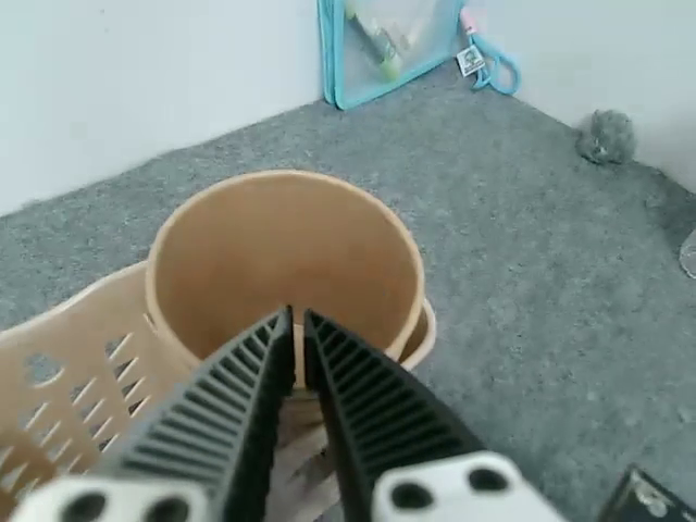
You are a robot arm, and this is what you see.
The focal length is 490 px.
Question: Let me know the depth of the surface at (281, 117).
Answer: 55.2 centimeters

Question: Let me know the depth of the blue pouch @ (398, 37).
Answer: 57.2 centimeters

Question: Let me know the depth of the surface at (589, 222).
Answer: 46.2 centimeters

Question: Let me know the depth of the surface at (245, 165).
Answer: 48.4 centimeters

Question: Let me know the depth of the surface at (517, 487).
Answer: 7.3 centimeters

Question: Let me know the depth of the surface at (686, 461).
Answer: 29.4 centimeters

